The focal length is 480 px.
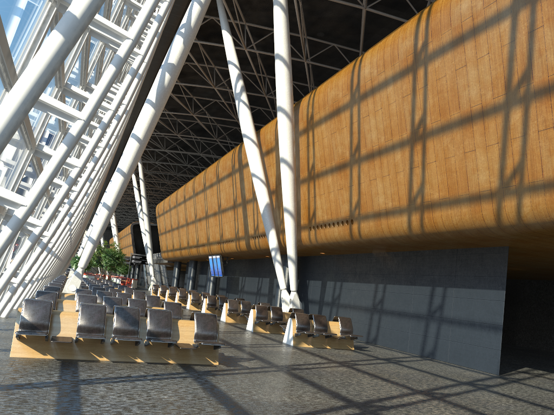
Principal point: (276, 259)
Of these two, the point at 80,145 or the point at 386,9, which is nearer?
the point at 80,145

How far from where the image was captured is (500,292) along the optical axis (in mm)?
11307

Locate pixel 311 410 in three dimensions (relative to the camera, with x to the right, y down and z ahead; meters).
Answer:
(0.42, 1.86, 5.83)

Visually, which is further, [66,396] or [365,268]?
[365,268]

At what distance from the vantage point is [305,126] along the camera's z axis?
16061 mm

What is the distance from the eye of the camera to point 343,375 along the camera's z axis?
8741 mm

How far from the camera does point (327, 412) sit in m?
5.83

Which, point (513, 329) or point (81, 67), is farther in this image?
point (513, 329)

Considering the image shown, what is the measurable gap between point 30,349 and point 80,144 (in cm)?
974

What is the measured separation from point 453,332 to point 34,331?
32.5ft

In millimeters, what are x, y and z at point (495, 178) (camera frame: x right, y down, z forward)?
(4276, -1578, 9320)

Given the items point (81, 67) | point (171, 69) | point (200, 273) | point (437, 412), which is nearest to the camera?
point (437, 412)

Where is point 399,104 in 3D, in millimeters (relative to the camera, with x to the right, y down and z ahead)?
(2984, -3771, 11614)

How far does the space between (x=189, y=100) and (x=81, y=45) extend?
119ft

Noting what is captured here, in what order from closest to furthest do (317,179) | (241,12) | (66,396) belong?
(66,396) → (317,179) → (241,12)

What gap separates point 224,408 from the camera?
5490mm

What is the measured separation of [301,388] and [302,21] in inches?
994

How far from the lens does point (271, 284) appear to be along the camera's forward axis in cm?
2415

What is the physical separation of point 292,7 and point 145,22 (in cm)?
2462

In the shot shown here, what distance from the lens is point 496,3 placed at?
881 cm

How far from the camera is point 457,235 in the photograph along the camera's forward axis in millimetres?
10774

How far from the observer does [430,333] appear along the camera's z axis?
13279 mm

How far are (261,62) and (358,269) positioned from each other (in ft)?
72.5
